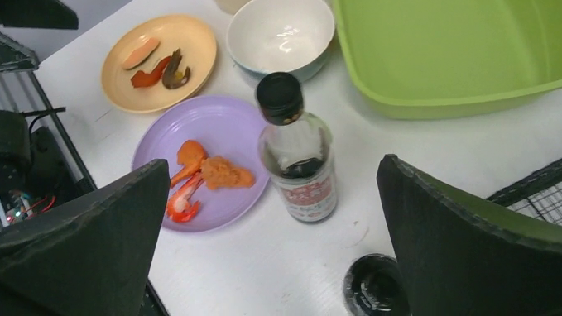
Prompt: How wide should I open the fingers to get around the black cap at (x=279, y=92)? Measure in cm. Digits only.
Response: 2.8

Prompt: Can you tell how far the black cap at (x=279, y=92) is from the camera? Measure in cm. Digits only.
Response: 23.2

Prompt: How far does the purple plate at (x=218, y=121) sit from the black cap at (x=279, y=92)? Measure in cm. Digits only.
Response: 29.9

